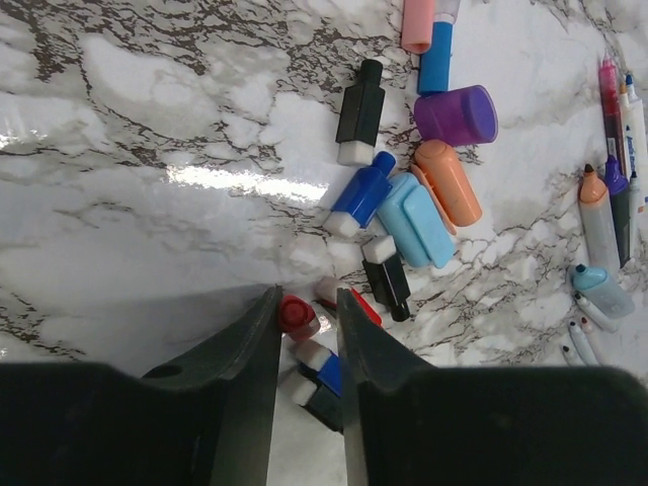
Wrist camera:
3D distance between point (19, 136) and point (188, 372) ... 8 cm
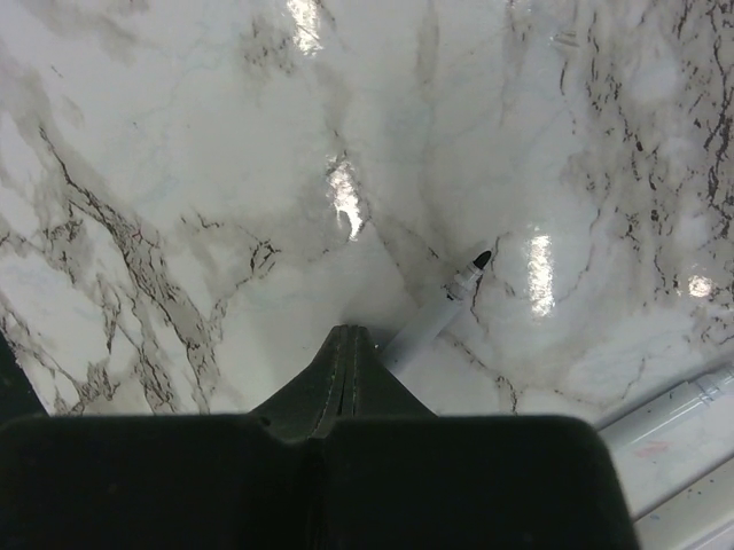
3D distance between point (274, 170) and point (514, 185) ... 7 cm
